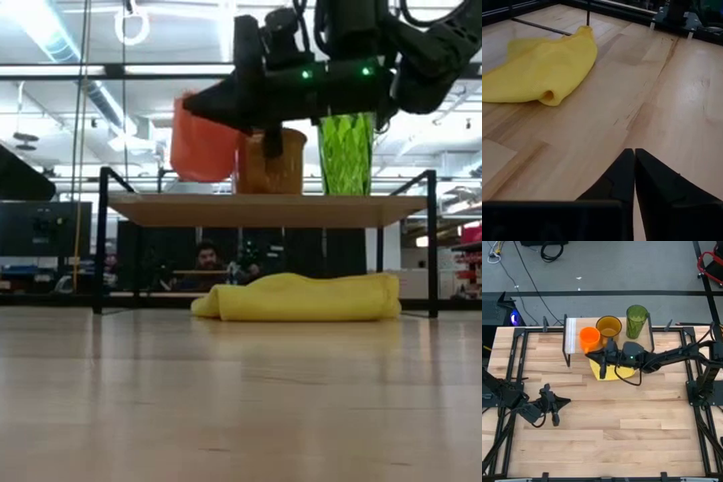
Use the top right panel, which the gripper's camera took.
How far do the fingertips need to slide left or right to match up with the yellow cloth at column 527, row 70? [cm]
Maybe 13.0 cm to the left.
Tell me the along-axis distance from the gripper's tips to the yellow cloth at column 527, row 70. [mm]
Roughly 203 mm.
